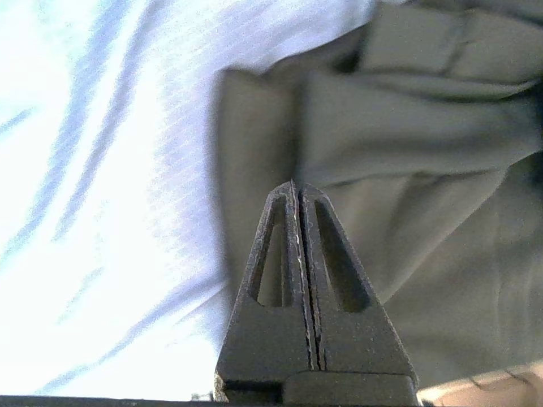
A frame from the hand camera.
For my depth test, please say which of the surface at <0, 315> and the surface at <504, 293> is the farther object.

The surface at <504, 293>

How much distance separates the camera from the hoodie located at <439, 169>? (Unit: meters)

0.236 m

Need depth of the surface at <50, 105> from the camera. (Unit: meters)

0.213 m

